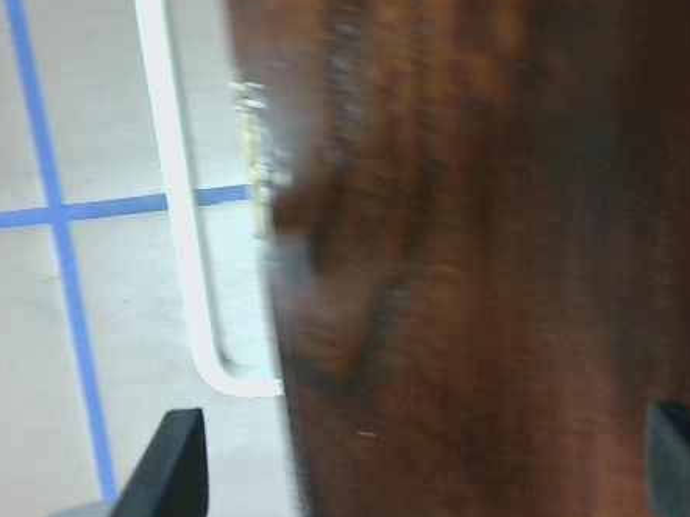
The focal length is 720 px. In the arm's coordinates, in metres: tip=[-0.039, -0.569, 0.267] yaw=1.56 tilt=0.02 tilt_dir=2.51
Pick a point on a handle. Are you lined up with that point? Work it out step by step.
Handle: pixel (233, 378)
Where the gripper would land: (385, 213)
Offset right in the image ≈ -0.095 m
Offset up in the image ≈ -0.101 m
Image right, in the arm's axes = (cos(yaw), sin(yaw)) = (cos(1.56), sin(1.56)) = (0.011, 1.000)
Image up, in the arm's axes = (-sin(yaw), cos(yaw)) = (-1.000, 0.011)
Move = offset right × image right + offset up × image up = -0.095 × (0.011, 1.000) + (-0.101) × (-1.000, 0.011) = (0.100, -0.096) m
Target = tip + move = (-0.039, -0.569) + (0.100, -0.096) = (0.061, -0.665) m
Distance to move = √(0.100² + (-0.096)²) = 0.139 m
Lined up (within 0.02 m)? 0.139 ≥ 0.02, so no
